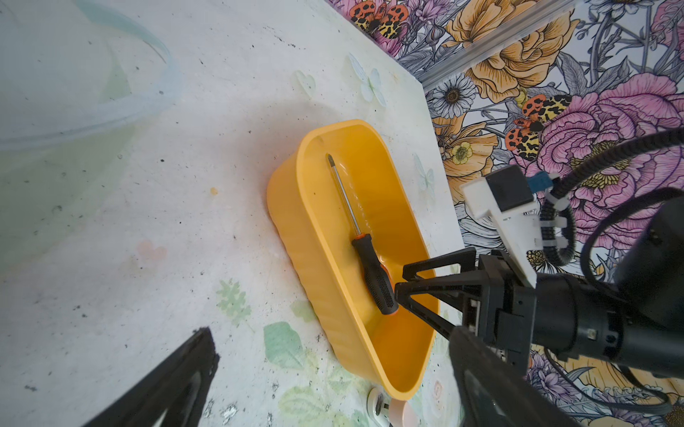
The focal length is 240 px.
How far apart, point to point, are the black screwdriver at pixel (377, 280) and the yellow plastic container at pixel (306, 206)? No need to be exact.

17 cm

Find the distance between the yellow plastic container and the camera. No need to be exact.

18 cm

